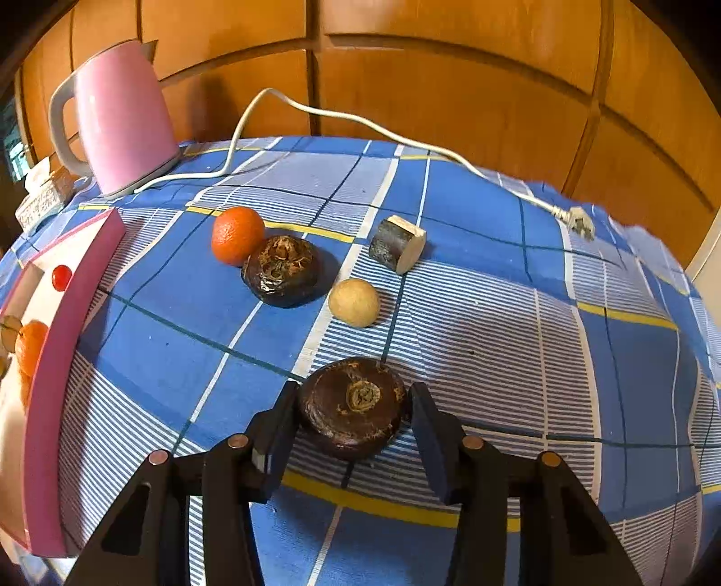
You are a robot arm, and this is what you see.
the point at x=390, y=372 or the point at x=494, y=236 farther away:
The point at x=494, y=236.
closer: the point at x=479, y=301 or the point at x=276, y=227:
The point at x=479, y=301.
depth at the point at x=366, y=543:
8.1 centimeters.
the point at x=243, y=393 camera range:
12.0 centimeters.
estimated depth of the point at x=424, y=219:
20.9 centimeters.
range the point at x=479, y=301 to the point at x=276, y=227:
15.3 centimeters.
